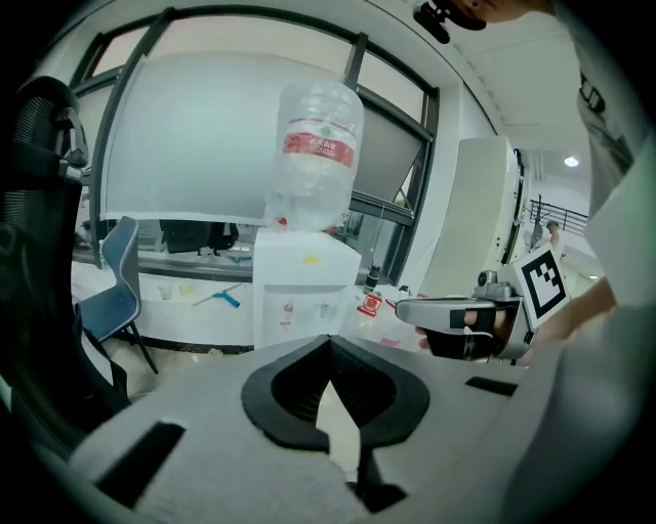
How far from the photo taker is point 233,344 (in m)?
0.767

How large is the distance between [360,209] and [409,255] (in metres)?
0.676

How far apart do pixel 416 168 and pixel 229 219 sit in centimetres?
163.1

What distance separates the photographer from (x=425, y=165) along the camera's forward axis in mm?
1149

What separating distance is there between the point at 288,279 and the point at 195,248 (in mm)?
1330

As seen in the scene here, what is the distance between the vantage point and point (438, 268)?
108.3 centimetres

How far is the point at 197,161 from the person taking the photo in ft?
2.204

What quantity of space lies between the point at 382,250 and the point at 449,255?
73.1cm

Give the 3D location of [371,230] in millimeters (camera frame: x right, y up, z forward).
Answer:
(458, 295, 1582)

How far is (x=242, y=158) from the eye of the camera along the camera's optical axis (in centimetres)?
76.3

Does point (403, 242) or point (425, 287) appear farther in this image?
point (403, 242)

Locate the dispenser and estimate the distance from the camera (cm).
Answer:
(303, 296), 45.8 cm

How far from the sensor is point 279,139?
0.345 meters

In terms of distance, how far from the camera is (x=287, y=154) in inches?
13.30

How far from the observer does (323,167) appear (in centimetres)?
35.5

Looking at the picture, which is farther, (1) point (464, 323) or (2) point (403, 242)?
(2) point (403, 242)

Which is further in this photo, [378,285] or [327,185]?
[378,285]

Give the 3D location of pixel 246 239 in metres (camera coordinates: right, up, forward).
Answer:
(-0.841, 0.193, 1.478)
